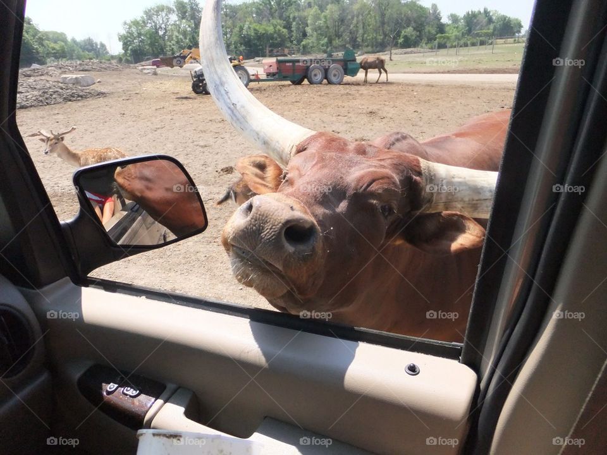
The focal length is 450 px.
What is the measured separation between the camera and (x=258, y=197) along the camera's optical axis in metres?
1.77

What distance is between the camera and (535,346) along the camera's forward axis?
107 centimetres

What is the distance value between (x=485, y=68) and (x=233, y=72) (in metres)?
26.4

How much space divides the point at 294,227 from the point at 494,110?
12.7 meters

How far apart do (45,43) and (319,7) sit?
24.1 metres

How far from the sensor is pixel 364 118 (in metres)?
12.9

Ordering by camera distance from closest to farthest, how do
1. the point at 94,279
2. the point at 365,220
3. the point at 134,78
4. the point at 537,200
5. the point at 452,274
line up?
the point at 537,200 → the point at 94,279 → the point at 365,220 → the point at 452,274 → the point at 134,78

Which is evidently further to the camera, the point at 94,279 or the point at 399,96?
the point at 399,96

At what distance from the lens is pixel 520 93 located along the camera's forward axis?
1.02 meters

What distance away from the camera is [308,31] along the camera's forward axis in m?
35.5

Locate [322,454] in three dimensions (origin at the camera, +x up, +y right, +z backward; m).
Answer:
(-0.70, 0.06, -1.38)

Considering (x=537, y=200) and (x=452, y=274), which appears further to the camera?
(x=452, y=274)

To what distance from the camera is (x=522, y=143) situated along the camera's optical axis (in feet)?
3.42

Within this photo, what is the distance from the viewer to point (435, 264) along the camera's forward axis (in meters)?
3.02

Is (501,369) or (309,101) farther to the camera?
(309,101)

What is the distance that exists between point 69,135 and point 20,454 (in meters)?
12.6

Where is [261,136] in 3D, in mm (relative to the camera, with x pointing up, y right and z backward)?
(617, -286, -3025)

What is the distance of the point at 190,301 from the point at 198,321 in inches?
6.3

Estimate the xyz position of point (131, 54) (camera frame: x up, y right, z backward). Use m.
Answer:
(16.41, -16.35, -42.22)

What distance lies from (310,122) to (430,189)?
10222 mm

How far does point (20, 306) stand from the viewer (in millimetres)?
1675

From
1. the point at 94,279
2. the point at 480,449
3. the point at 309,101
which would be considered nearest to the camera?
the point at 480,449

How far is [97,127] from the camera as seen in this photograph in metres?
13.4
